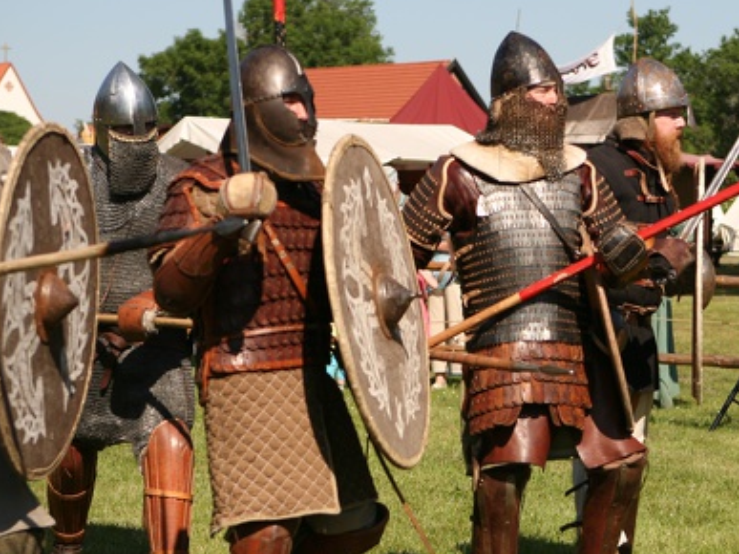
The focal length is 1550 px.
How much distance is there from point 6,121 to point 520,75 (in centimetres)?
5221

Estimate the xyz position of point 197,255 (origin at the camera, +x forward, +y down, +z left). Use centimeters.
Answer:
(406, -6, 44)

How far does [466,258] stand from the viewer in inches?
204

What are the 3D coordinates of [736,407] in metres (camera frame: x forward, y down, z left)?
(10.95, 0.93, -2.62)

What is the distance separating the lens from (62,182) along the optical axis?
13.2ft

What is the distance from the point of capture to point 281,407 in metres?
4.30

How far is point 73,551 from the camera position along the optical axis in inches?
243

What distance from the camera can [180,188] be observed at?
171 inches

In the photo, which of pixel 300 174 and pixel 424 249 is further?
pixel 424 249

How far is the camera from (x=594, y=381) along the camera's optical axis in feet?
17.5

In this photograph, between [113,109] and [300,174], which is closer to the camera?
[300,174]

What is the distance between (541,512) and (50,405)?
3742 mm

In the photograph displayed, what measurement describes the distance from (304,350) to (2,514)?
941 millimetres

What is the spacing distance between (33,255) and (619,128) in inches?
104

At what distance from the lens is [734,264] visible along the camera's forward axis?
1283 inches

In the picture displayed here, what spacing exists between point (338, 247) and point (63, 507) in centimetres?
259

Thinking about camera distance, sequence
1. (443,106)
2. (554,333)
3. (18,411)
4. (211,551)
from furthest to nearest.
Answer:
1. (443,106)
2. (211,551)
3. (554,333)
4. (18,411)

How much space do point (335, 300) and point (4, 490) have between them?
945mm

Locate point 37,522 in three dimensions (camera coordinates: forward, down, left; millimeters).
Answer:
(3942, 614, 829)

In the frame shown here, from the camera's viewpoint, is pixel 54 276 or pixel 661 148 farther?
pixel 661 148

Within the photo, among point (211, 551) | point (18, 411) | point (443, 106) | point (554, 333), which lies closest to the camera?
point (18, 411)

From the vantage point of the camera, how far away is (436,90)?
3742 centimetres

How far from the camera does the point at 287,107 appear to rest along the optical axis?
4.31 meters
